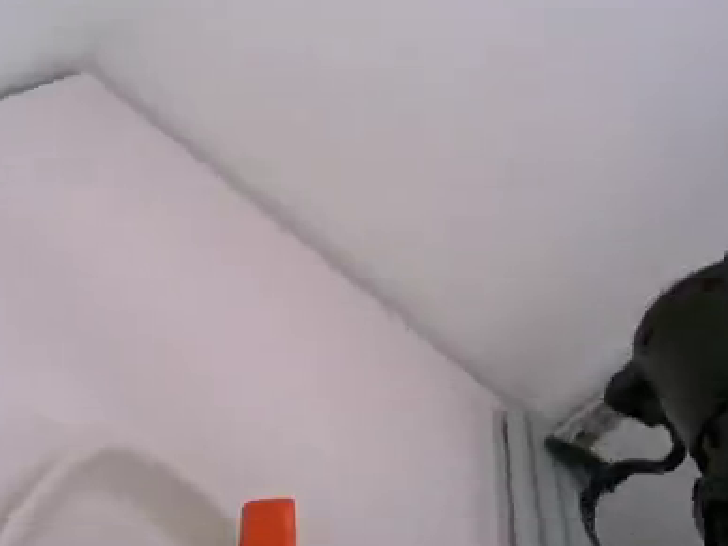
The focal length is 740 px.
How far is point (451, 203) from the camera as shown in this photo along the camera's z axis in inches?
36.19

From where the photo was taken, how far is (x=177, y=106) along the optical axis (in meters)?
0.920

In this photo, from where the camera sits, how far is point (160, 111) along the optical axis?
0.925 m

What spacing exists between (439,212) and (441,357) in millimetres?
196

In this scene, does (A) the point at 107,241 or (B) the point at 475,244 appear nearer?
(A) the point at 107,241

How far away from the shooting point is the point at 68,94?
83.2 cm

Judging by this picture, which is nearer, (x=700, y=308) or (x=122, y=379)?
(x=700, y=308)

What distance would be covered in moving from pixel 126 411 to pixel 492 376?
22.82 inches

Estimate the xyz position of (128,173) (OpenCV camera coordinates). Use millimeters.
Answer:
(-257, -108, 790)

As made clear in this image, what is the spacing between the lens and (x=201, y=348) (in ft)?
2.107

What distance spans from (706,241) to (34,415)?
76.5 cm

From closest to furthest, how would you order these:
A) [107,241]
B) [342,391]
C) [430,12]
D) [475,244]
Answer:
[107,241] < [342,391] < [430,12] < [475,244]

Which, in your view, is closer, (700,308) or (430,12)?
(700,308)

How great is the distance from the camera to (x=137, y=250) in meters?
0.689

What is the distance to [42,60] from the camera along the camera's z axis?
0.784 metres

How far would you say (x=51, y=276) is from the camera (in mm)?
576

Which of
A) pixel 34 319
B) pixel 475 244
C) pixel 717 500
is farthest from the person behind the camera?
pixel 475 244

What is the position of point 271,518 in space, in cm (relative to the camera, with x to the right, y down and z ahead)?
(-1.1, 2.9, 8.3)

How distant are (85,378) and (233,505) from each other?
0.474ft

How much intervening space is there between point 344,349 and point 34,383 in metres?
0.395

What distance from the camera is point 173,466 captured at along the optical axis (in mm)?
455

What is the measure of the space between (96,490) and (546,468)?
1.898 ft

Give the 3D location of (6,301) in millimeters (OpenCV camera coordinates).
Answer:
(-266, 20, 521)
